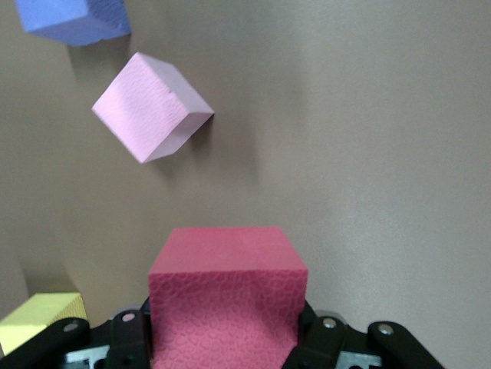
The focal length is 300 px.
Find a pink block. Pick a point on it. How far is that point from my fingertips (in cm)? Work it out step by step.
Where the fingertips would meet: pixel (229, 300), depth ≈ 16.4 cm
Pink block: pixel (227, 286), depth ≈ 10.9 cm
Ahead = object depth − fingertip depth = 10.9 − 16.4 = -5.5 cm
Right of the fingertips ≈ 0.3 cm
Down from the fingertips ≈ -2.6 cm
Total distance = √(ahead² + right² + down²) = √((-5.5)² + 0.3² + (-2.6)²) = 6.1 cm
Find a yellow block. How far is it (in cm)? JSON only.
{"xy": [43, 309], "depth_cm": 34.5}
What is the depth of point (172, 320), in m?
0.110
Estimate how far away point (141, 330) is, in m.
0.104
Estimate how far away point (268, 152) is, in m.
0.281
